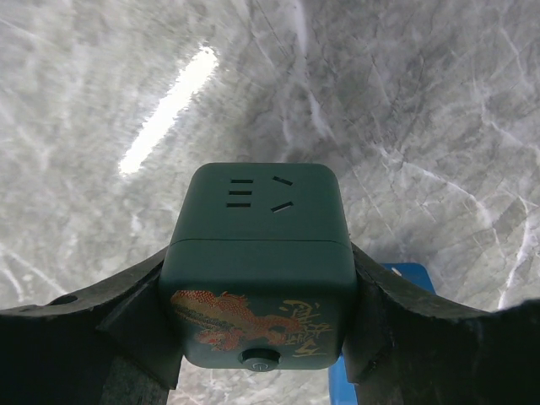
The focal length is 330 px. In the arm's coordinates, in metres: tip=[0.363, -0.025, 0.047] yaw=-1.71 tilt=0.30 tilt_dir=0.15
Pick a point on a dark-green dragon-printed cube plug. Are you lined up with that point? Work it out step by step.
Dark-green dragon-printed cube plug: at (257, 280)
Where the gripper would land: (264, 242)
Error right in the picture ≈ 0.005 m (measured parallel to the ground, though from here the point appears left of the landing spot)
Error up in the picture ≈ 0.030 m (measured parallel to the ground, though from here the point appears below the landing spot)
Picture right, in the arm's axes = (cos(yaw), sin(yaw)) = (cos(-1.71), sin(-1.71)) = (-0.139, -0.990)
Picture up, in the arm's axes = (-sin(yaw), cos(yaw)) = (0.990, -0.139)
Move = error right × picture right + error up × picture up = 0.005 × (-0.139, -0.990) + 0.030 × (0.990, -0.139) = (0.029, -0.009) m
Goal = tip + move = (0.363, -0.025) + (0.029, -0.009) = (0.392, -0.034) m
Length of the move = √(0.029² + (-0.009)²) = 0.030 m
Lined up (within 0.02 m)? 0.030 ≥ 0.02, so no
